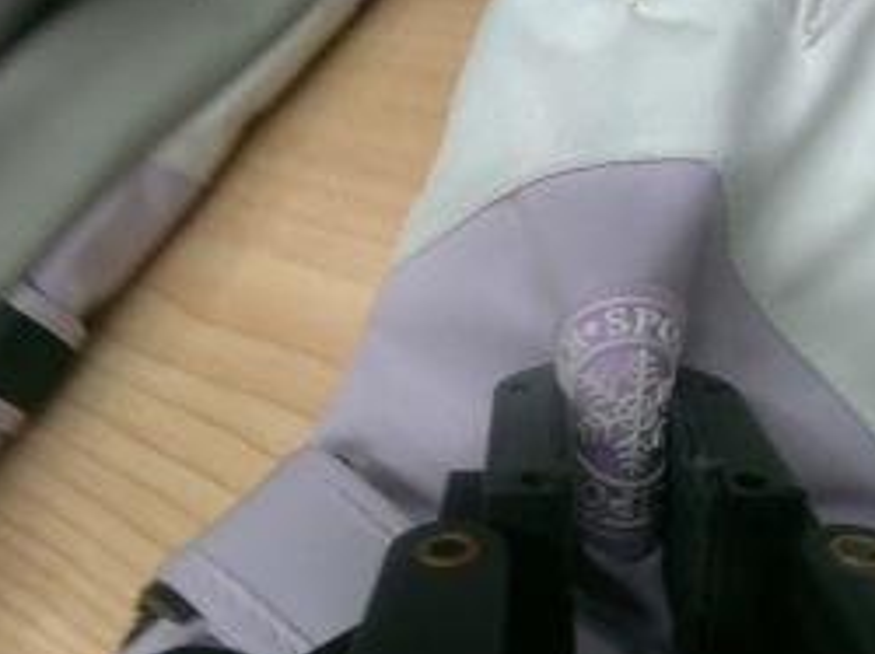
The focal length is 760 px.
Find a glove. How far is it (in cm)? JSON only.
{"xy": [775, 183], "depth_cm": 10.1}
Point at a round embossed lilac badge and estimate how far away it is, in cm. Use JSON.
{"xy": [624, 330], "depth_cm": 9.2}
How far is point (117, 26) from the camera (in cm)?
16.9
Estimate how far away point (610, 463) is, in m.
0.091
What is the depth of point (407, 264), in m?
0.116
